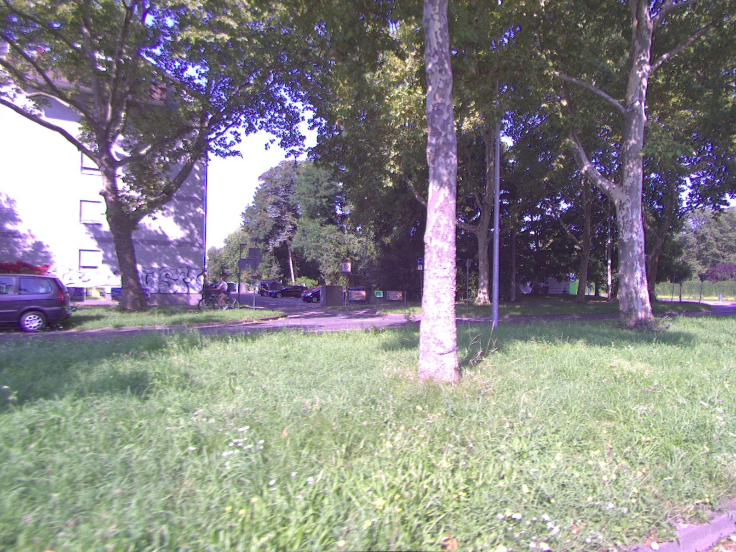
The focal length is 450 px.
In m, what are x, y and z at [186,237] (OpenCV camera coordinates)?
(-11.41, -2.37, 29.45)

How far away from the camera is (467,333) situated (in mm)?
9041

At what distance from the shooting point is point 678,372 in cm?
536

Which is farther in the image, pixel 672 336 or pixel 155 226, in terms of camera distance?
pixel 155 226

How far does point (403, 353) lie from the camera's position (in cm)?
697

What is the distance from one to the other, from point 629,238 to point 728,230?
278 ft

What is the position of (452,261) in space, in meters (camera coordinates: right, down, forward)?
(0.95, -0.16, 5.02)

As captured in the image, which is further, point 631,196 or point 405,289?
point 405,289

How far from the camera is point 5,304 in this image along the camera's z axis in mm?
14433

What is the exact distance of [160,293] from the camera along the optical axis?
2892 centimetres

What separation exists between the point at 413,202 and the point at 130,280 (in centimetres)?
2125

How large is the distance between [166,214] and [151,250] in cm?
234

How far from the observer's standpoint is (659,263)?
136 feet

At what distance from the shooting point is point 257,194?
69.8 meters

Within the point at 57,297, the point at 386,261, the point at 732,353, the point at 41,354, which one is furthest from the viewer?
the point at 386,261

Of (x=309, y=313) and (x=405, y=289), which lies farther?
(x=405, y=289)

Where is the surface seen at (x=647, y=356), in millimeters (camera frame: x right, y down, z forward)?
(4080, 1126, 6350)

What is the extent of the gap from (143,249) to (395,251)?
17.2m

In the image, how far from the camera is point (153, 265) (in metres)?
28.7

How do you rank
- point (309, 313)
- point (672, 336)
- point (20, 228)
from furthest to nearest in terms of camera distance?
point (20, 228), point (309, 313), point (672, 336)

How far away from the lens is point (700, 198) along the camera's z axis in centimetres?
3514

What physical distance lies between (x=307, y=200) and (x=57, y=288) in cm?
3715

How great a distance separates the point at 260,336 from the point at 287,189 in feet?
200
